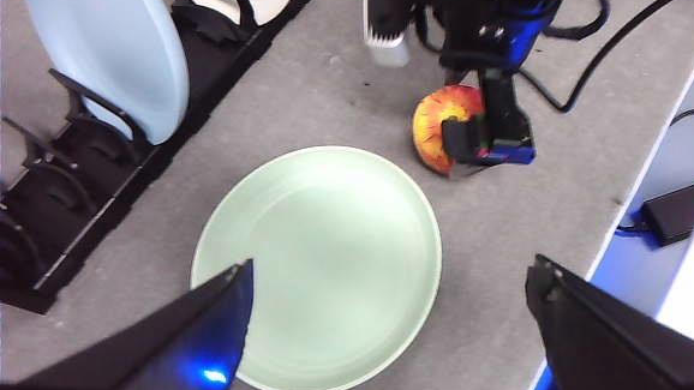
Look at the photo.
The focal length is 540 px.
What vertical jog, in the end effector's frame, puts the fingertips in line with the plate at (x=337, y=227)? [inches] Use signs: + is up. -5.5
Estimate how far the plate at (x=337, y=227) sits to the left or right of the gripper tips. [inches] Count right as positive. -1.8
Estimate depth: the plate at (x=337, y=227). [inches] 18.2
